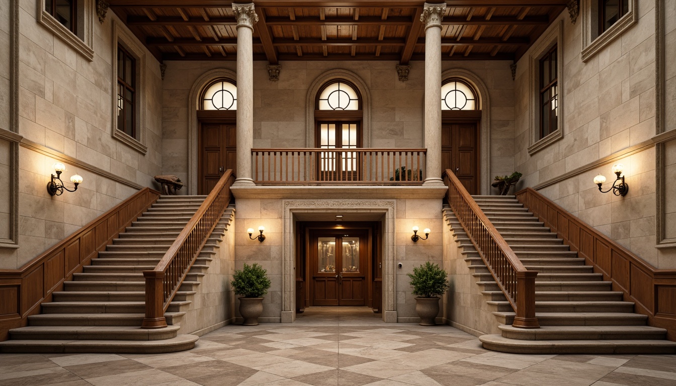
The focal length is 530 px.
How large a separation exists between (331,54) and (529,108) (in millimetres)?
6401

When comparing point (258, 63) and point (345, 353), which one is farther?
point (258, 63)

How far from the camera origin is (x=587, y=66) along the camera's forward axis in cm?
1233

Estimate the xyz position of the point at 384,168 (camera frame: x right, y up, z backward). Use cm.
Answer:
(140, 74, -1617)

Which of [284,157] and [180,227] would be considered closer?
[180,227]

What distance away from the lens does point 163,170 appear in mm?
17016

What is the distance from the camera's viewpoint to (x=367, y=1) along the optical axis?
13.6 m

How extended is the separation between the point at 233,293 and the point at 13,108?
6198mm

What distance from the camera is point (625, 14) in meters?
10.5

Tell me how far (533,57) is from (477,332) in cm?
900

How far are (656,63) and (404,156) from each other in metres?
8.17

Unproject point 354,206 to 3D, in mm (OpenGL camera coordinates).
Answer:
(414, -350, -13500)

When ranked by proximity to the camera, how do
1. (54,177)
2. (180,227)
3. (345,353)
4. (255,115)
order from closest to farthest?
(345,353) < (54,177) < (180,227) < (255,115)

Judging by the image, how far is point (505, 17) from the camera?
585 inches

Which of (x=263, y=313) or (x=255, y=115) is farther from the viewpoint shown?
(x=255, y=115)

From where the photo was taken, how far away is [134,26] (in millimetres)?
14969

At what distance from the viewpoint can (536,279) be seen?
10891 mm

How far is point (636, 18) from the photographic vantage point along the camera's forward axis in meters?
10.2

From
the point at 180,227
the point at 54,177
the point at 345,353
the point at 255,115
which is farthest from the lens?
the point at 255,115

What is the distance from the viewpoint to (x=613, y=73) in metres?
11.2

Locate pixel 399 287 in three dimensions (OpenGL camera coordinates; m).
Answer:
(1.53, -2.34, -13.22)

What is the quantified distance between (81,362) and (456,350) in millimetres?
5543

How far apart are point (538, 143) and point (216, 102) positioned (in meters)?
9.99
